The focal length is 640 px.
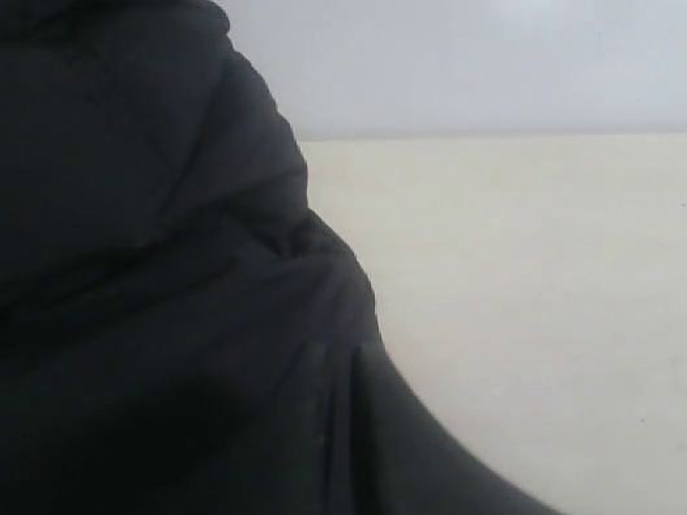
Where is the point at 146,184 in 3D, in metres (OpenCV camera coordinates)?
(-0.044, -0.016, 0.144)

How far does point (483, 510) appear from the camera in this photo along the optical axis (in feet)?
0.212

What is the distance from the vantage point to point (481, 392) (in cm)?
37.8

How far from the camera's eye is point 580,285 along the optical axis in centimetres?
45.7

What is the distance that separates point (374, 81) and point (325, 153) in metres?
0.089

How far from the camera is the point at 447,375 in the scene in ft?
1.281

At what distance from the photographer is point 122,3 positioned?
0.164 metres

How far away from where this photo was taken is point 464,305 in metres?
0.446

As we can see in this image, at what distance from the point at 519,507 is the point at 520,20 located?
0.595m

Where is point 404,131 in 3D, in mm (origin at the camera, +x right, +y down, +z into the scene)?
(64, -132, 668)

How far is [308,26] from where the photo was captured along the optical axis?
1.987ft

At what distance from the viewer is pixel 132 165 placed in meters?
0.142

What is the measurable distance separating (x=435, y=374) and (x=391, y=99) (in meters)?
0.345

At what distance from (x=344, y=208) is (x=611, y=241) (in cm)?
22.2

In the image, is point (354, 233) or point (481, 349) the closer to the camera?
point (481, 349)

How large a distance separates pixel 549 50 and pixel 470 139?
4.60 inches

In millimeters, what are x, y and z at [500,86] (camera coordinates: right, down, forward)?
(156, -169, 633)

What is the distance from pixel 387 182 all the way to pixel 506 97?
154mm

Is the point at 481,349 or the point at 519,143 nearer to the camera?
the point at 481,349

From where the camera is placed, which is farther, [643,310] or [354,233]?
[354,233]

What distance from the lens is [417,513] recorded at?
0.208 feet

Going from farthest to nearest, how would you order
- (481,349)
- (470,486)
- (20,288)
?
(481,349) > (20,288) > (470,486)

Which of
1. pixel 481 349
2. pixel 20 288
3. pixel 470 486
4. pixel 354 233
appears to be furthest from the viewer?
pixel 354 233
